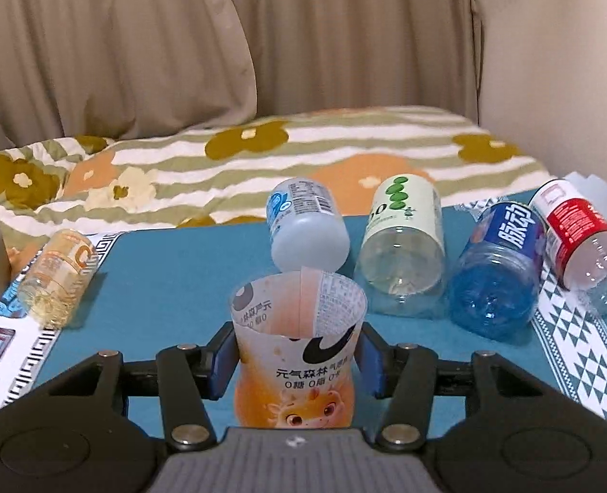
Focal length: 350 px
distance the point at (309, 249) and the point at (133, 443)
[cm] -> about 22.0 cm
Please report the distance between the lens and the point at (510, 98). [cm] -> about 101.9 cm
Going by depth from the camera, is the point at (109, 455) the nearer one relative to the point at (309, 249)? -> yes
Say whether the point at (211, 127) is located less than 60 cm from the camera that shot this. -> no
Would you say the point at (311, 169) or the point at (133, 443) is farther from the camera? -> the point at (311, 169)
